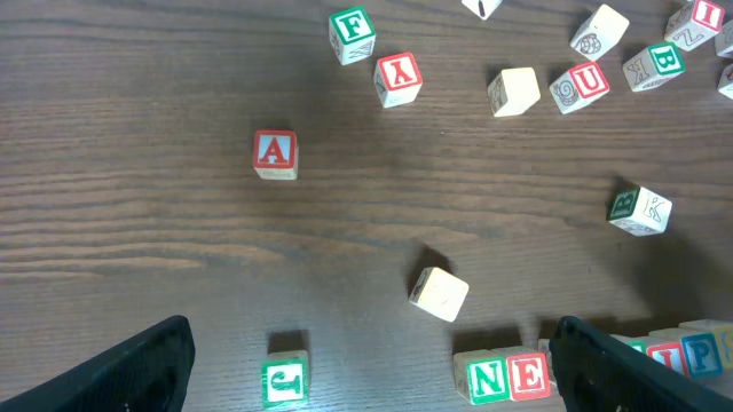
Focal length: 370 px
A vertical partition drawn in the image halfway between the green-lettered cube at (286, 377) and the pale block at (512, 87) splits the picture in two. Which part holds the pale block at (512, 87): right or left?
Answer:
right
If you push the pale block at (512, 87) sideways from its left side, as seen from the camera, does it move away from the gripper or toward the gripper?
Answer:
away from the gripper
Sliding a ruler held flat across the picture from its top edge downward, which of the green-lettered cube at (286, 377) or the pale block at (512, 87) does the ruler reach first?
Answer:
the pale block
